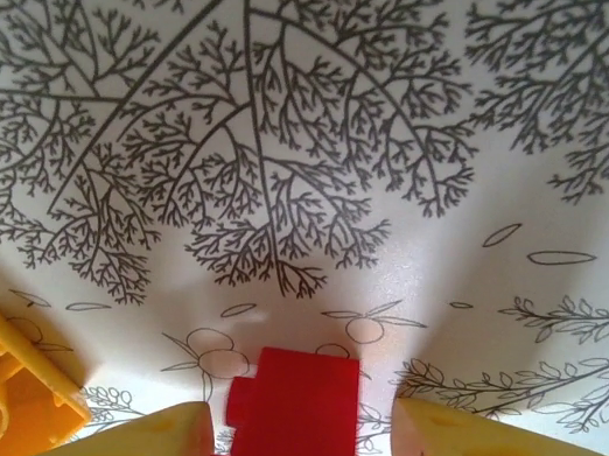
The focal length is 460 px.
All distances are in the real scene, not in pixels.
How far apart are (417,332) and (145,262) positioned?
49 mm

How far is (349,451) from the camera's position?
0.070 metres

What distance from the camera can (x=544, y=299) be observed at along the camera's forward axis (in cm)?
7.2

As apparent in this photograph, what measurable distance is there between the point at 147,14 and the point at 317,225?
3.6 centimetres

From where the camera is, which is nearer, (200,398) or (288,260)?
(288,260)

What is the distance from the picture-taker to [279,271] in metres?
0.076

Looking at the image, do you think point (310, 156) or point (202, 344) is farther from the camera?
point (202, 344)

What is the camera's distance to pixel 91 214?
7.4 cm

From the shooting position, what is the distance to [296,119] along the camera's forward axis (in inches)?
2.40

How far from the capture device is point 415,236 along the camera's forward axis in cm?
6.8

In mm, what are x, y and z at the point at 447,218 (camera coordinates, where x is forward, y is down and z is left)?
(66, -1, -21)

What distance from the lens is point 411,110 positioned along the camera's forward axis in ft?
0.191

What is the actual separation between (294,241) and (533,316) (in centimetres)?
4.1

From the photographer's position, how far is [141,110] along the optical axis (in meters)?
0.063

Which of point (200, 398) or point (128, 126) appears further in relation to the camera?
point (200, 398)

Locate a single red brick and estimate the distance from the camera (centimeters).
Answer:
(288, 434), 7.1 centimeters

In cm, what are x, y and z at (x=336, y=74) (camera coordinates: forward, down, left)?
(5.7, -1.9, -0.4)

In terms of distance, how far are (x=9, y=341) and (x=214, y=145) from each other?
6.0 cm
